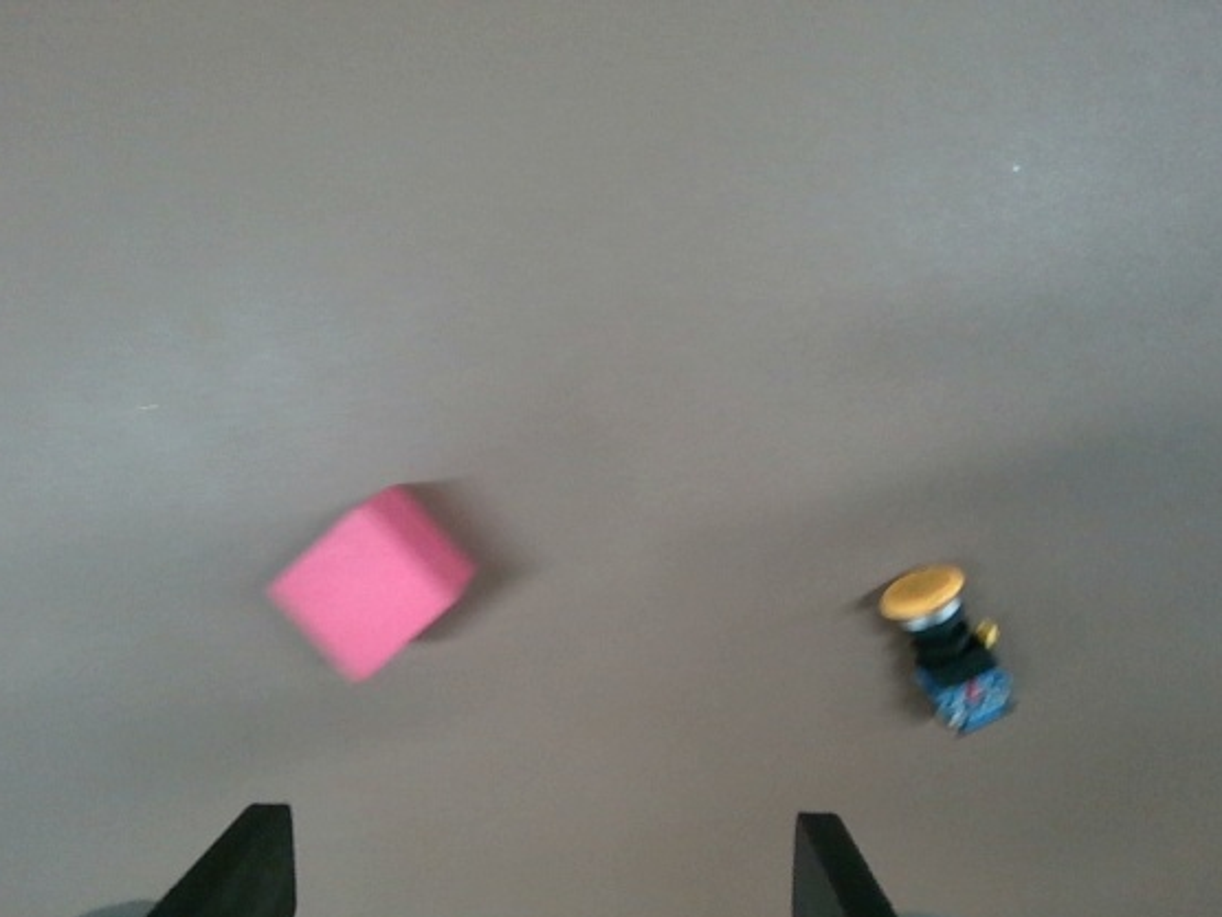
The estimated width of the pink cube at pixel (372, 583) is 8 centimetres.
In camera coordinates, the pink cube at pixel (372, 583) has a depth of 37 centimetres.
